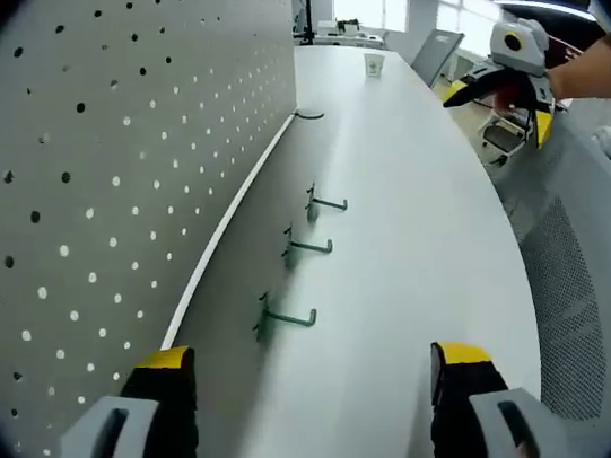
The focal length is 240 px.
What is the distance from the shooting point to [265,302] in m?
0.189

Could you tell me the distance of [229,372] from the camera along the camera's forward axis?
0.152 metres

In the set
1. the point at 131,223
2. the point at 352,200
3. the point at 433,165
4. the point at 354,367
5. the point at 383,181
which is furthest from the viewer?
the point at 433,165

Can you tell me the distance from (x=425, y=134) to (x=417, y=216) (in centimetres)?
23.1

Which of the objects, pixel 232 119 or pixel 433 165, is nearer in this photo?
pixel 232 119

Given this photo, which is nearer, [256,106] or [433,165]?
[256,106]

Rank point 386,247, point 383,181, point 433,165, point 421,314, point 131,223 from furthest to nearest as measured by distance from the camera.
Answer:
point 433,165 → point 383,181 → point 386,247 → point 421,314 → point 131,223

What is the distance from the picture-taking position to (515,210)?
0.822 ft

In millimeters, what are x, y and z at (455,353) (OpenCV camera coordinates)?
(65, 53, 78)

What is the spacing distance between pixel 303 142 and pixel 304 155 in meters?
0.039

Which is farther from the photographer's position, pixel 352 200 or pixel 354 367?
pixel 352 200

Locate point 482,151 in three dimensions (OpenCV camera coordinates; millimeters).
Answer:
(1667, -753, 1714)

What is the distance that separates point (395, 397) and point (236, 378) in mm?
120

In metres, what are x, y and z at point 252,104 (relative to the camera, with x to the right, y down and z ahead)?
(-0.065, -0.153, 0.260)

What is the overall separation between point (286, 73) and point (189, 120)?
26.3 cm

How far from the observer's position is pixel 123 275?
11.9 cm

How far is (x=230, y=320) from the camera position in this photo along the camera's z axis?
0.181 metres

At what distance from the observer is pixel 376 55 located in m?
0.632

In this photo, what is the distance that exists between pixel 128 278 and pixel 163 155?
0.088 meters

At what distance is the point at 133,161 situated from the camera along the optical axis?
116 millimetres

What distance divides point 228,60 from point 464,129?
2.797 m

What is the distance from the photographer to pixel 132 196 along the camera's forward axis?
122mm

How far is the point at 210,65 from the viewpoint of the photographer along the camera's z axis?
163 mm
